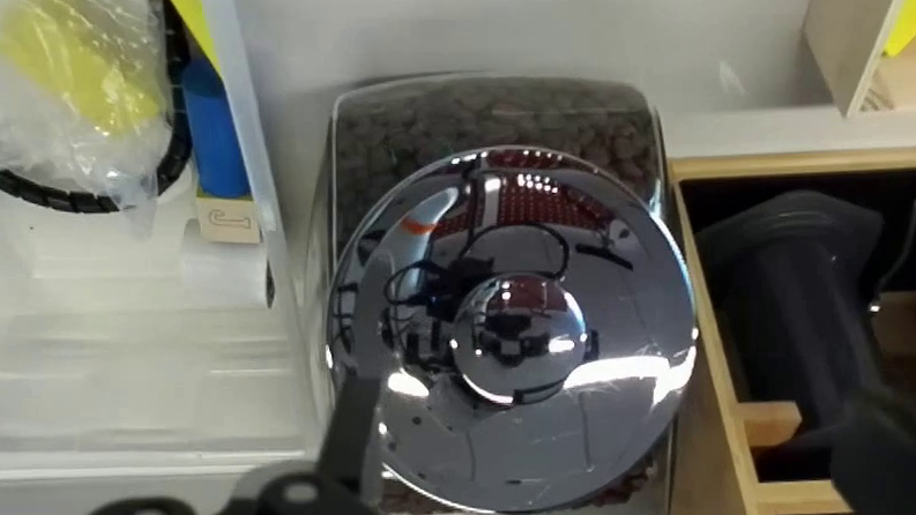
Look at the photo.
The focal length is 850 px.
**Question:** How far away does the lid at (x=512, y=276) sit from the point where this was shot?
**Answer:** Approx. 28.4 cm

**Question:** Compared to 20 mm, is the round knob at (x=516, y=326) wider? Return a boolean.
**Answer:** True

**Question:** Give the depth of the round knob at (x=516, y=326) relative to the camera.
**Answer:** Approx. 28.2 cm

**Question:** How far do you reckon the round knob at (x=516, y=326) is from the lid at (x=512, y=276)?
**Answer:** Approx. 1.7 cm

